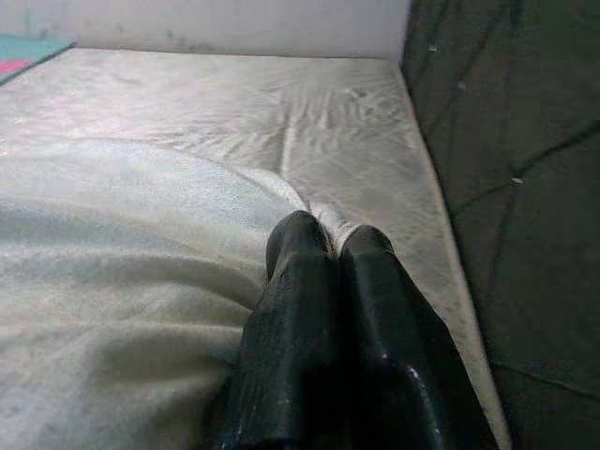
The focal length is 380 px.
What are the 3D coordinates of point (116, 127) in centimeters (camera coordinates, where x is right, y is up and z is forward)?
(-44.7, 22.2, 90.6)

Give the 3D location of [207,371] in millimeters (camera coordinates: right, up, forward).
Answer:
(-16, -26, 64)

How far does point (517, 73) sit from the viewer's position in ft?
1.534

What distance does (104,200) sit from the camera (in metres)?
0.112

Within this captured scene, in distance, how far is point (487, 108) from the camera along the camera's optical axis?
543 mm

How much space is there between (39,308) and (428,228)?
0.647 meters

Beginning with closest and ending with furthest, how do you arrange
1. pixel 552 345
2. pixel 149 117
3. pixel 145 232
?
pixel 145 232, pixel 552 345, pixel 149 117

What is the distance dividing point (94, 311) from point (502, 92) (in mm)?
559

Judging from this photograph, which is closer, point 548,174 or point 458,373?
point 458,373

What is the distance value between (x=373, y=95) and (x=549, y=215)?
2.508 ft

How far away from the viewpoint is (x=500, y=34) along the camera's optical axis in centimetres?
51.9

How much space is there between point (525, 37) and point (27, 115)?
3.549 ft

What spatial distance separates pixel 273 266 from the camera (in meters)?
0.076

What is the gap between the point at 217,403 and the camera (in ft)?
0.205

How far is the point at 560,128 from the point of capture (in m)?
0.373

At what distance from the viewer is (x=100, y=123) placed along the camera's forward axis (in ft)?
3.031

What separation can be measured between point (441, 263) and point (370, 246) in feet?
1.831

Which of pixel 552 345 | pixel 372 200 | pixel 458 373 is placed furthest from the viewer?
pixel 372 200

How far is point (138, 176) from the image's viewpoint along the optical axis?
129 mm

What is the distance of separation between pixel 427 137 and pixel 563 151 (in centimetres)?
50.2

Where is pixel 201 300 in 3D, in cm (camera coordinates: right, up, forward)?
(-2.1, -1.6, 7.7)

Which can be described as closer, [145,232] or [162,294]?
[162,294]

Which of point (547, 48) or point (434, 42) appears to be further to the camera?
point (434, 42)
